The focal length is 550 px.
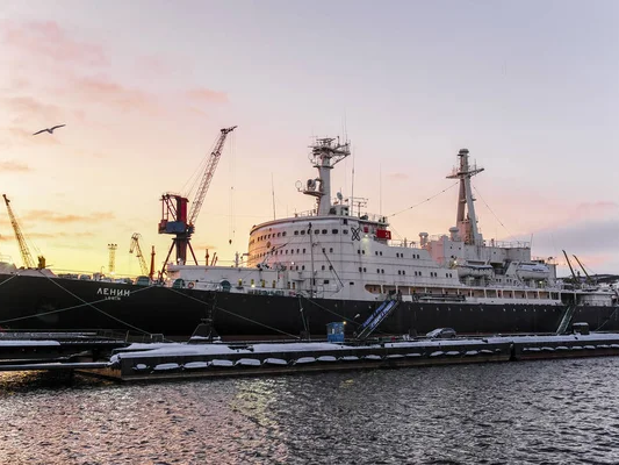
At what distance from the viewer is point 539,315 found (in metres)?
57.1

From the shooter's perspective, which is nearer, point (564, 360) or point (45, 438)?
point (45, 438)

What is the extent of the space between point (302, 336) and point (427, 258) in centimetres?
1674

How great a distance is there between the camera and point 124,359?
1078 inches

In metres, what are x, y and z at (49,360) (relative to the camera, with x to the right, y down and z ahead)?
(-13.77, 6.80, 29.06)

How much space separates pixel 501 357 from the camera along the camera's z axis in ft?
136

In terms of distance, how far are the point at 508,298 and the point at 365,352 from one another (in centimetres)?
2744

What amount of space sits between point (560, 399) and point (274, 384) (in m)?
13.6

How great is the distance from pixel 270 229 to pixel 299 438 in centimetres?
3207

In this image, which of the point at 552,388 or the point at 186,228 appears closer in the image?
the point at 552,388

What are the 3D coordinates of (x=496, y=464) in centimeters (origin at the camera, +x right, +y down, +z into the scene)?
(525, 651, 1560)

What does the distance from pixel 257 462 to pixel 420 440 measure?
5711mm

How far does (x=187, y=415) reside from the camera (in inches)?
800

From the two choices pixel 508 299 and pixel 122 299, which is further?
pixel 508 299

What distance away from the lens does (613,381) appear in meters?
32.0

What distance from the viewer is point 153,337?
1354 inches

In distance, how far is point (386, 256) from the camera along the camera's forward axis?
48.2 meters

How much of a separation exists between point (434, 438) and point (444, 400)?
268 inches

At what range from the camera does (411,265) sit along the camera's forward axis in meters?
49.6

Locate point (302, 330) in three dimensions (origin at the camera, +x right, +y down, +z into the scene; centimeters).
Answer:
(-52, 726, 4087)

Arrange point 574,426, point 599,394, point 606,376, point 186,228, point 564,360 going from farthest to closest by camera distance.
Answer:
point 186,228
point 564,360
point 606,376
point 599,394
point 574,426

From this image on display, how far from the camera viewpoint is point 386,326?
148 ft

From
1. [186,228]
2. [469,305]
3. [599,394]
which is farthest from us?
[186,228]
